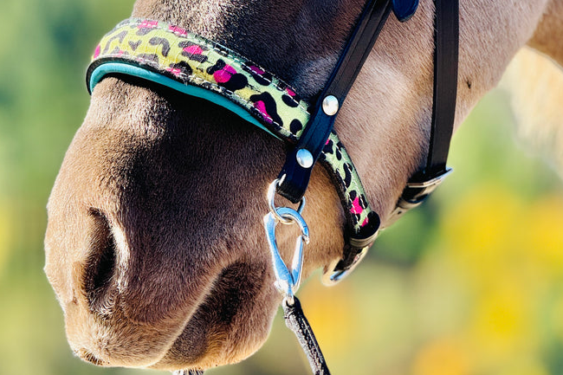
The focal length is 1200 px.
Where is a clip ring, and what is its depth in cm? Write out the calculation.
Position in the image: (279, 265)
Edge pixels: (284, 208), (289, 304)
Apparent size = sqrt((289 - 284)^2 + (304 - 208)^2) = 96 px
Physical size ≈ 6.6 cm
Depth = focal length * physical size / apparent size = 1200 * 6.6 / 96 = 82.5 cm
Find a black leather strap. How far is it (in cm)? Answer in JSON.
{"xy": [443, 28], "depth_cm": 90.6}
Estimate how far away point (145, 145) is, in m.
0.810
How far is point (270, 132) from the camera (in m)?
0.823
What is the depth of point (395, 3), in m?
0.862
